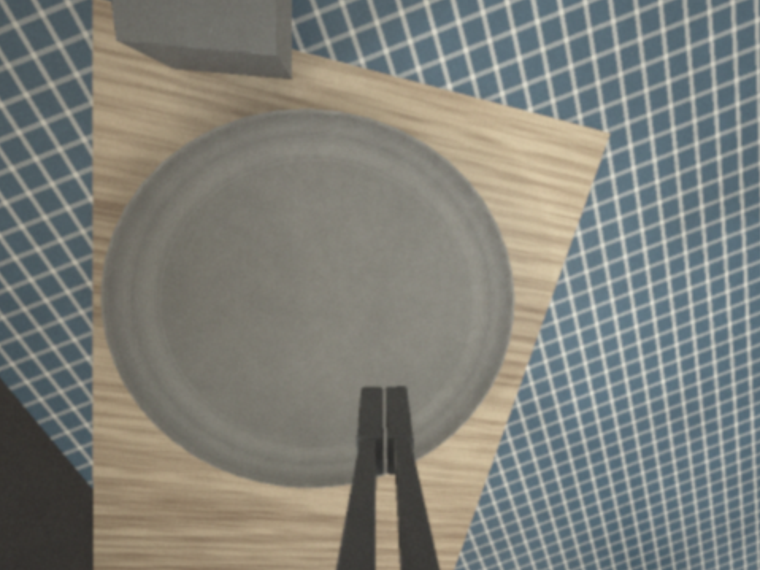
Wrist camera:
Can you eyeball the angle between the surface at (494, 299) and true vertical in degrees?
59°

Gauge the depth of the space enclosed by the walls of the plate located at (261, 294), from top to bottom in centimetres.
1.5 centimetres

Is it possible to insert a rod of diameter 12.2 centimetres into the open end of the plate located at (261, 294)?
yes

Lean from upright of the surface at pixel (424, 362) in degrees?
90°

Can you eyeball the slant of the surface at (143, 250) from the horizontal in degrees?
25°

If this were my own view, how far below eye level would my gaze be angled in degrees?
71°

